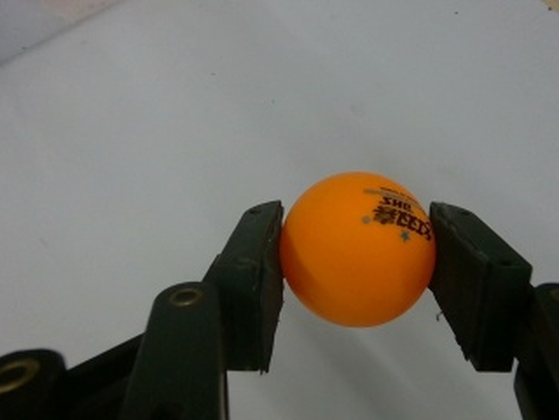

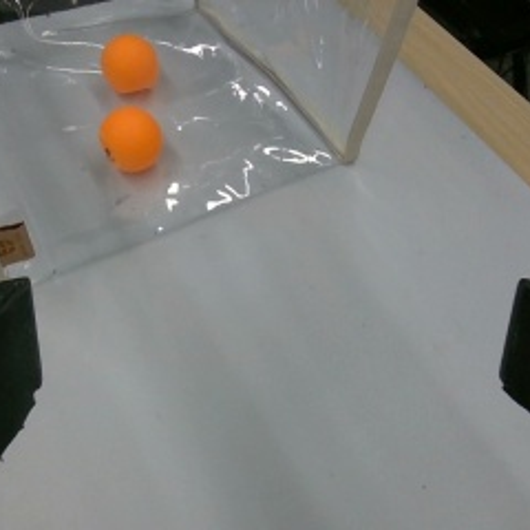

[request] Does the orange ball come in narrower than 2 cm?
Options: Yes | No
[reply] No
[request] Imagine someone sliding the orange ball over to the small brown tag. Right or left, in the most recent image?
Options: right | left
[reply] left
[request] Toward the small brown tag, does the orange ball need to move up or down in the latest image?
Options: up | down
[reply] down
